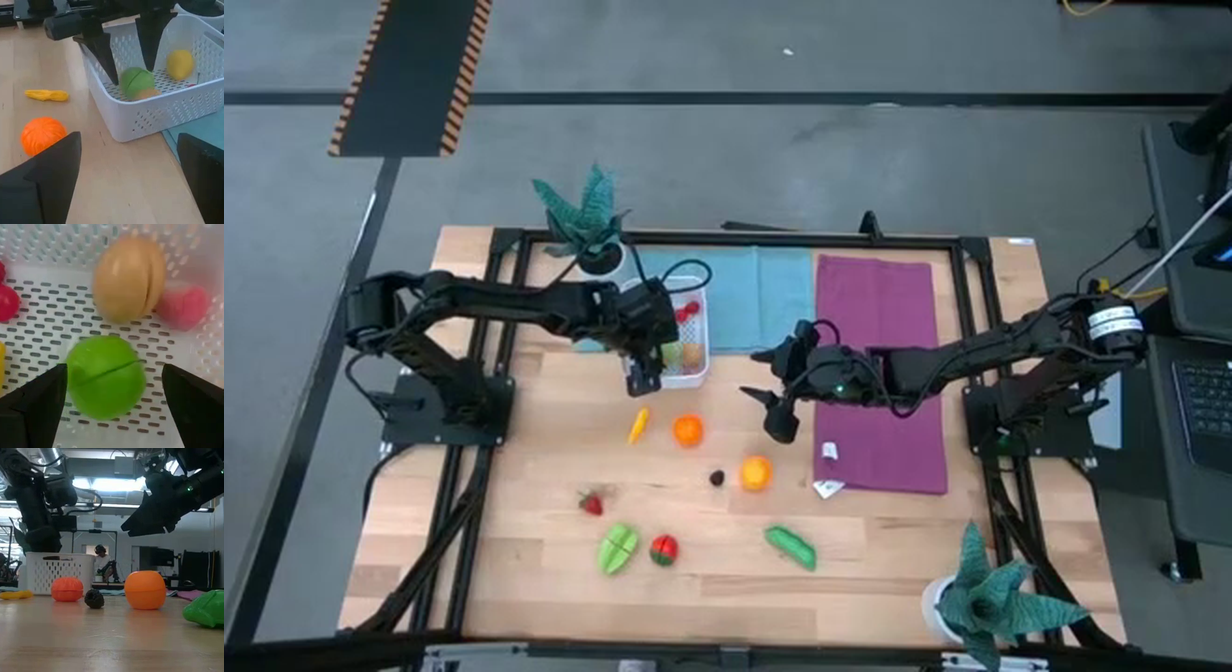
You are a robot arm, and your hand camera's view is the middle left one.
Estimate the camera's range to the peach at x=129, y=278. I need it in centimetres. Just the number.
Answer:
11.6
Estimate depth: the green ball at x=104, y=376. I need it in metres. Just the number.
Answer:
0.106
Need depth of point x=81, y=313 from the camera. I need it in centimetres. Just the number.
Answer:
15.3
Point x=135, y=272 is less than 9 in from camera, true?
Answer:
yes
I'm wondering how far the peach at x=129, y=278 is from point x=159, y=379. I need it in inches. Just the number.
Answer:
3.0
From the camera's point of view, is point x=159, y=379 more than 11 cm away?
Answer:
yes
